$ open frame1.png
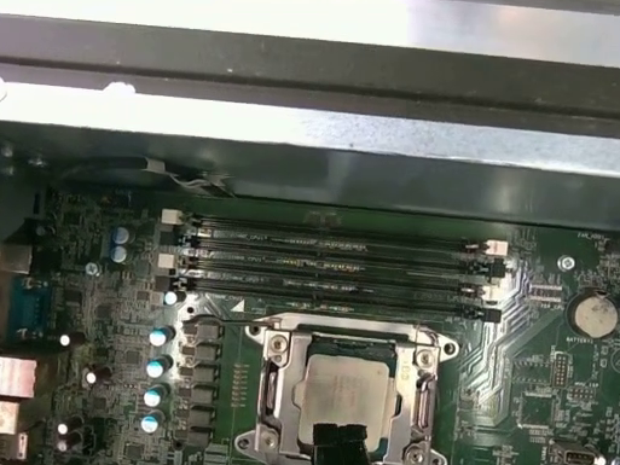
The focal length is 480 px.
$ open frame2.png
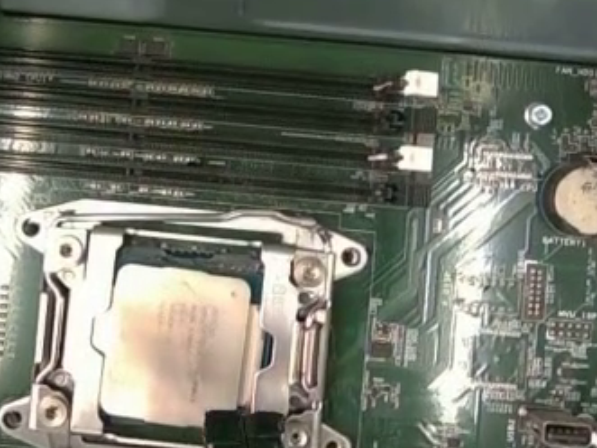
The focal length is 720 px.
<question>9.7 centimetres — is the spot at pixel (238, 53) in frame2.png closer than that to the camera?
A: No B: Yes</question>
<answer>A</answer>
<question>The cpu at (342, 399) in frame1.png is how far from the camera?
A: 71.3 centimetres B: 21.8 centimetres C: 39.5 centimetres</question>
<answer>B</answer>
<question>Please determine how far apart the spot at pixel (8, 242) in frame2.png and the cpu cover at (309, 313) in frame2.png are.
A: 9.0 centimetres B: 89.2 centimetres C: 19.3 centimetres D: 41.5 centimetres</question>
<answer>A</answer>
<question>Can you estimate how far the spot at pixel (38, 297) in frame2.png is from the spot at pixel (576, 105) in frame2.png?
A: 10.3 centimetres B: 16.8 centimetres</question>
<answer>B</answer>
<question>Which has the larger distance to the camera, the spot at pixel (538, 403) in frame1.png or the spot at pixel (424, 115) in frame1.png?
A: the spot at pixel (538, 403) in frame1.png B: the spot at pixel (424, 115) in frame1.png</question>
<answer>A</answer>
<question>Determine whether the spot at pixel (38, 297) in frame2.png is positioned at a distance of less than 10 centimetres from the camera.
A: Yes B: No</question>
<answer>B</answer>
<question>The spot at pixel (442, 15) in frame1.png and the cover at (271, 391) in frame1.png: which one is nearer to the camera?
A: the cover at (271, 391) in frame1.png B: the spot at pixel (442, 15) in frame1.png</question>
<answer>A</answer>
